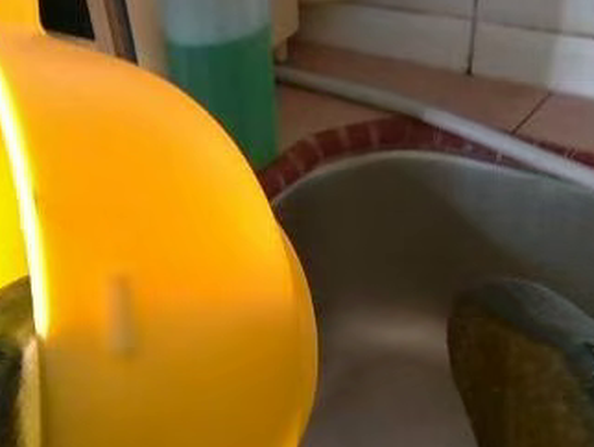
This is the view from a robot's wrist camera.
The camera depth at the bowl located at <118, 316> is 79 mm.
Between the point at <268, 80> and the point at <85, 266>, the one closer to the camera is the point at <85, 266>.
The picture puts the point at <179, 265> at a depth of 87 mm.
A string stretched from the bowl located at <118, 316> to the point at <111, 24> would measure 381 mm.
